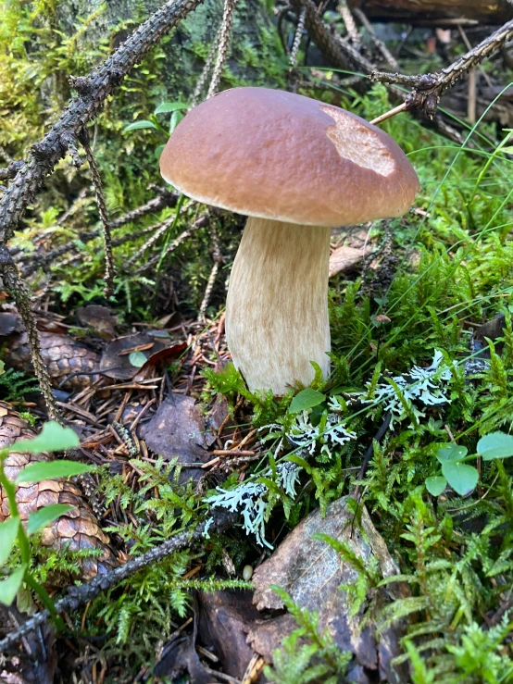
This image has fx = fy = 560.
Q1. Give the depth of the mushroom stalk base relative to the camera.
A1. Roughly 23.4 cm

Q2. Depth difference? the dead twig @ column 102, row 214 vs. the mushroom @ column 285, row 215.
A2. Roughly 6.5 cm

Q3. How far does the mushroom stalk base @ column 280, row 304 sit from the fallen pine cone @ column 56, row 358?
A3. Roughly 12.1 cm

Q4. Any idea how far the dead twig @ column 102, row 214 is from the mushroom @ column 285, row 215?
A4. Roughly 10.3 cm

